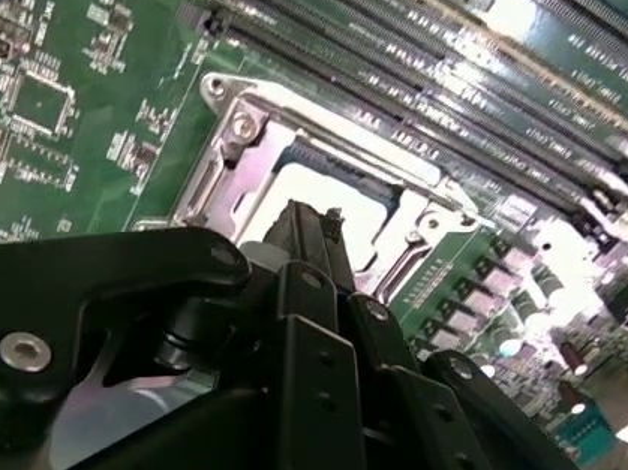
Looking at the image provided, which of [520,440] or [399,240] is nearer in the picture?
[520,440]

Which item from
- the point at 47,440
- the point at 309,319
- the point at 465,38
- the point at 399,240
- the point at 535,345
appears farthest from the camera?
the point at 535,345

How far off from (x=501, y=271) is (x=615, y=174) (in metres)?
0.05

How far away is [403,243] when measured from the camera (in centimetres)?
20.3

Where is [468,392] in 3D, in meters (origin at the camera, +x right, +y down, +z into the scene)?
(0.029, 0.030, 0.114)

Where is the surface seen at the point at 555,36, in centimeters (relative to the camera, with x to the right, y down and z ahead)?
(6.8, -5.6, 17.8)

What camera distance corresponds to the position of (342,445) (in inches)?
2.92

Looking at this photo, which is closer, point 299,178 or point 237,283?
point 237,283

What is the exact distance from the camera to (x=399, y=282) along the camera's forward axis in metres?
0.21

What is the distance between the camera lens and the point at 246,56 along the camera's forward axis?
17.4cm

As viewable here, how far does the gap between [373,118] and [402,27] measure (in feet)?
0.09

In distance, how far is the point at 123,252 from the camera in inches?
3.77

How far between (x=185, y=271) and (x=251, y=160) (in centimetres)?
8.8

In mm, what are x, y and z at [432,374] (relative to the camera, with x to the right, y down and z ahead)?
(23, 28, 119)

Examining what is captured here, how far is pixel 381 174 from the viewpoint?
0.19m

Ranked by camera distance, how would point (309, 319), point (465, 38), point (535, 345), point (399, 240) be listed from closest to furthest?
point (309, 319) < point (465, 38) < point (399, 240) < point (535, 345)

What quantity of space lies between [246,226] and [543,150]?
96 mm

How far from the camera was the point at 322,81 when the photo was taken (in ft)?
0.58

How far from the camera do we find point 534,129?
19.1cm

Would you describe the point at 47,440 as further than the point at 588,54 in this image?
No

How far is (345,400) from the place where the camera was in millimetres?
83

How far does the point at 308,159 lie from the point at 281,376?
112 mm

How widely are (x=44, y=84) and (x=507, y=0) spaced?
135mm
